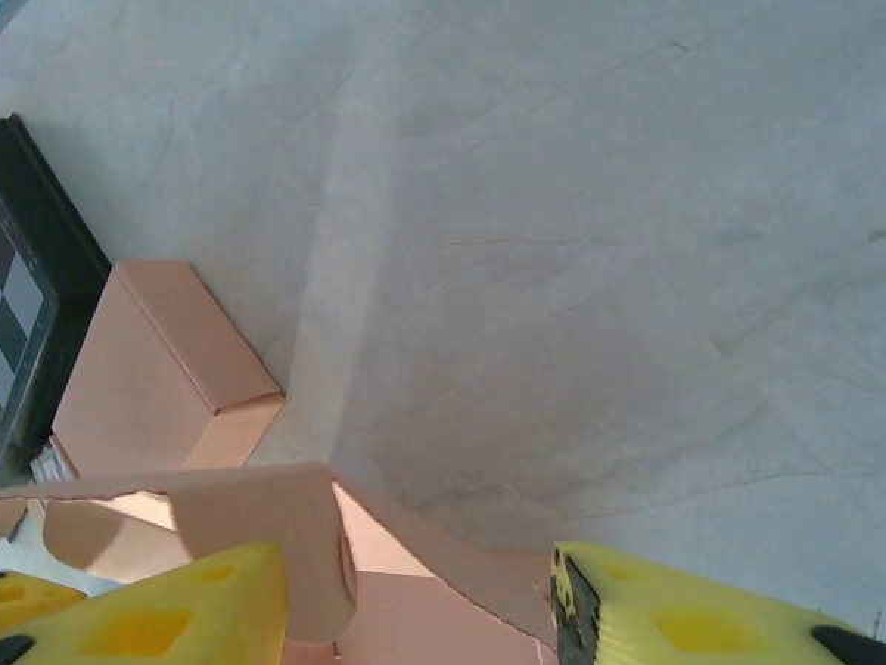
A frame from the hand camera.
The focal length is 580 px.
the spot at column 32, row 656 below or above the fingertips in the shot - below
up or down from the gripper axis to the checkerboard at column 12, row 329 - down
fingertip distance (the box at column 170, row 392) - 22.8 cm
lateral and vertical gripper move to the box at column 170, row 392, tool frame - left 12.0 cm / down 7.1 cm
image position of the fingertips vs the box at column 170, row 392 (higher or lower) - lower
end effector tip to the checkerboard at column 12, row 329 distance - 39.8 cm
